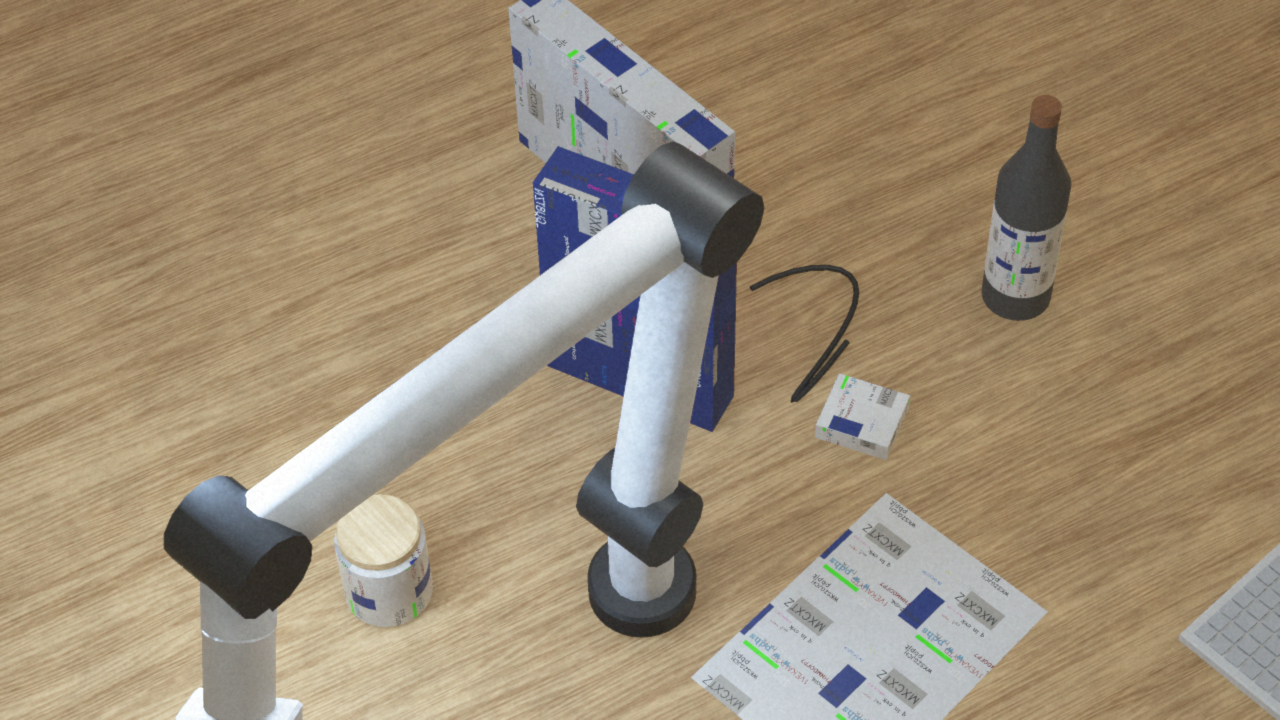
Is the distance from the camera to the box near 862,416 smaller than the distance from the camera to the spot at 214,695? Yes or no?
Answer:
No.
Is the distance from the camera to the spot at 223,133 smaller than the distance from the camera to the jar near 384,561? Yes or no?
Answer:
No.
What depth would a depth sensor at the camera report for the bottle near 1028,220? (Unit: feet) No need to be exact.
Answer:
9 ft.
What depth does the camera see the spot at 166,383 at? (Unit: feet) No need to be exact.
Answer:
9 ft.
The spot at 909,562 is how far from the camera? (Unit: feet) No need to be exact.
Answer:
8 ft.
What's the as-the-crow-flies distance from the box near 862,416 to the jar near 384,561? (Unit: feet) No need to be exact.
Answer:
2 ft.
